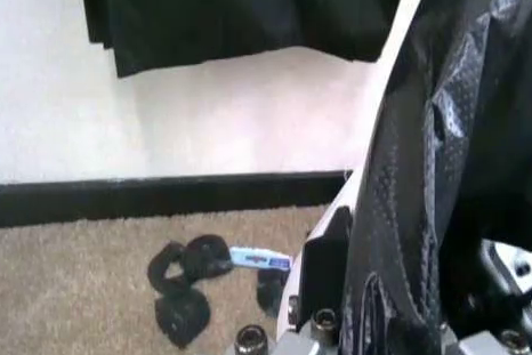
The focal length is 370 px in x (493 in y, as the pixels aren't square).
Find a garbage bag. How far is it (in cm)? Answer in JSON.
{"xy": [167, 10], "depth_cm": 32.7}
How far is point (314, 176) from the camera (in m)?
0.611
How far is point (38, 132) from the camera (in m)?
0.419
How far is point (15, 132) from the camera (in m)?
0.410
